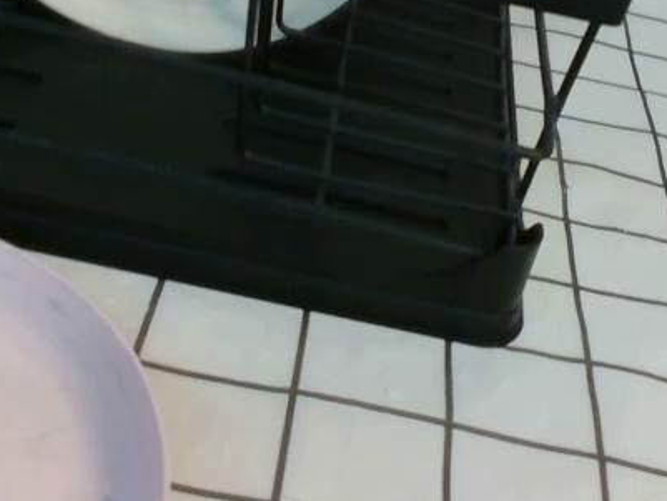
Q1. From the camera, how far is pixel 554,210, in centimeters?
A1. Around 37.3 centimeters

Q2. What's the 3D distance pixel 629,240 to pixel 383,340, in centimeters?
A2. Around 11.8 centimeters

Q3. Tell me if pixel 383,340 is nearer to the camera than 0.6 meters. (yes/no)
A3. Yes

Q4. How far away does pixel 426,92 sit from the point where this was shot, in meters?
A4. Around 0.389 meters

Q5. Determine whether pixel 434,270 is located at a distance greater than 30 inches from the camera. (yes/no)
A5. No

